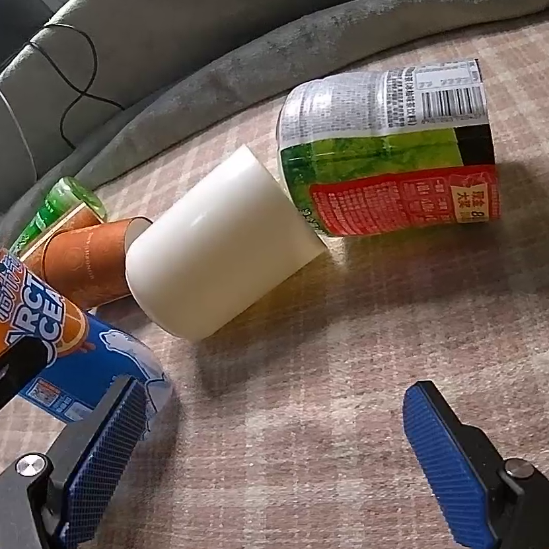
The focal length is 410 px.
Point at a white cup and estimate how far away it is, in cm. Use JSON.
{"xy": [233, 237], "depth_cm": 18.9}
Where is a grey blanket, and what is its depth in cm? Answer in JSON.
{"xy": [314, 46], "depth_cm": 30.7}
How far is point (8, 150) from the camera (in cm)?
45.8
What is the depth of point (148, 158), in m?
0.419
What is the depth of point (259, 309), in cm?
23.0
